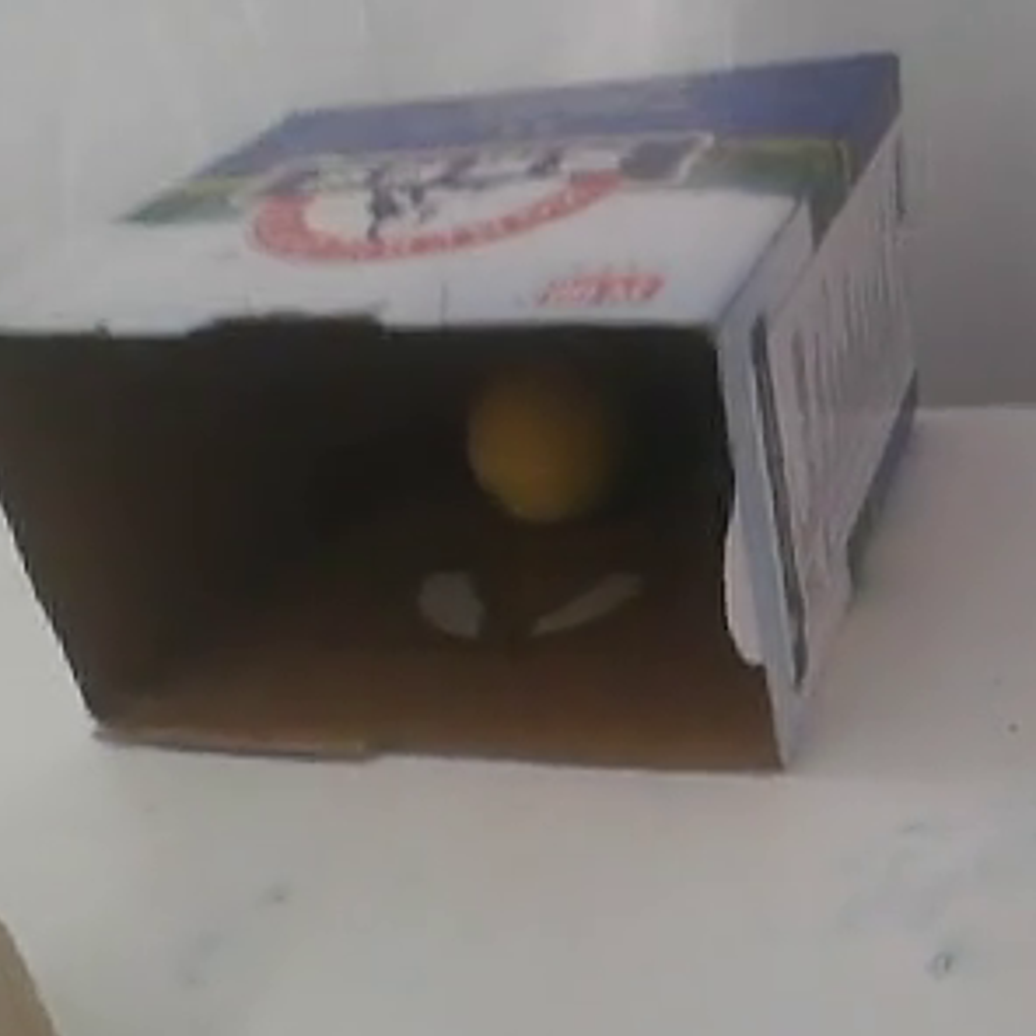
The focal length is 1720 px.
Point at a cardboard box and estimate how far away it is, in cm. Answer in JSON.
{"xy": [218, 397], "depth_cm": 61.9}
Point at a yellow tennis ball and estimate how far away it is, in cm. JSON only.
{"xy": [544, 425], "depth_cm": 62.3}
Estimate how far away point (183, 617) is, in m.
0.610
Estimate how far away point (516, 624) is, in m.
0.583
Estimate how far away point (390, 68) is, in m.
0.746
